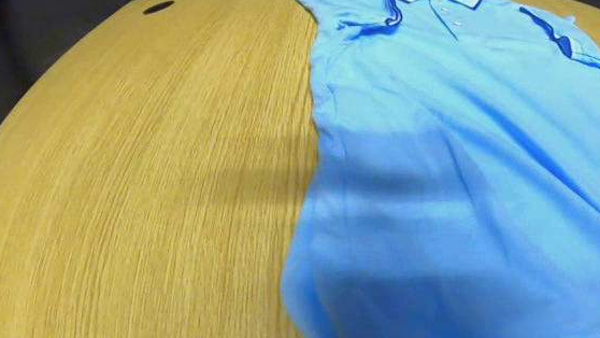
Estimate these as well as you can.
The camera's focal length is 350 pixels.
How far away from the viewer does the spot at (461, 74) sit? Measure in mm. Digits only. 246
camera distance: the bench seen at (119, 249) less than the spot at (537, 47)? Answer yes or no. yes
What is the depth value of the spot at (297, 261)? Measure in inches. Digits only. 6.4
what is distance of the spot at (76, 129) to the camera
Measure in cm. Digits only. 28.6
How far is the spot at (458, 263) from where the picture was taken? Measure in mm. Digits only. 142
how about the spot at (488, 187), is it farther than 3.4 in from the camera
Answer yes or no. yes
